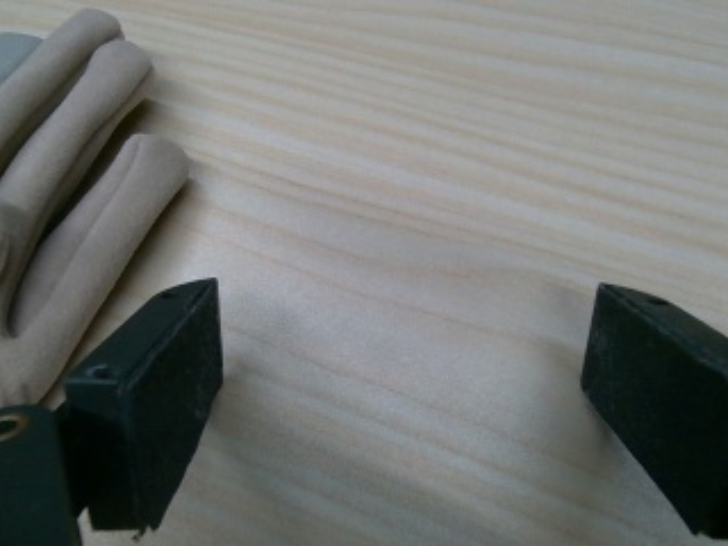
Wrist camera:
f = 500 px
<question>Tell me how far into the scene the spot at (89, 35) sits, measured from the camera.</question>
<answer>13.5 cm</answer>
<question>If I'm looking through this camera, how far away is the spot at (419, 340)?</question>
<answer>11.1 cm</answer>
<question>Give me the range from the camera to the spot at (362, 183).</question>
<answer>13.2 cm</answer>
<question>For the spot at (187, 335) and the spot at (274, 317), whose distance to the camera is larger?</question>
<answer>the spot at (274, 317)</answer>
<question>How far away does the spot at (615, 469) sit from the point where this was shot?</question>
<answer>9.9 cm</answer>
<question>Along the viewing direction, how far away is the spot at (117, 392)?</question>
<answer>5.8 cm</answer>
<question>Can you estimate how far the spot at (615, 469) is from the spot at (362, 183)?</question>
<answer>8.7 cm</answer>
